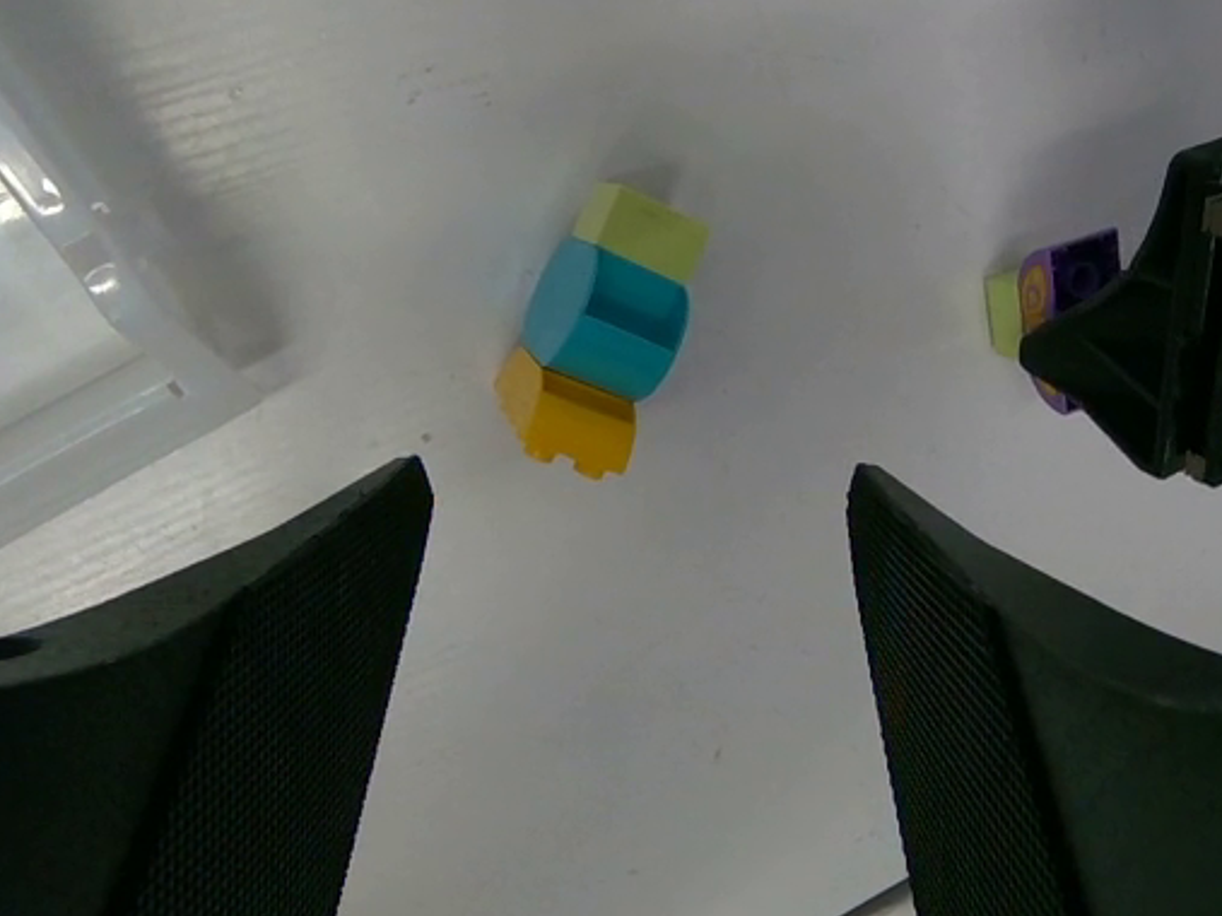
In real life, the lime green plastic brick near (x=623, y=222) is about 0.037 meters long.
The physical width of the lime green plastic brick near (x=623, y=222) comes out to 0.019 meters.
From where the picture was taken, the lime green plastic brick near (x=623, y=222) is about 0.274 meters away.
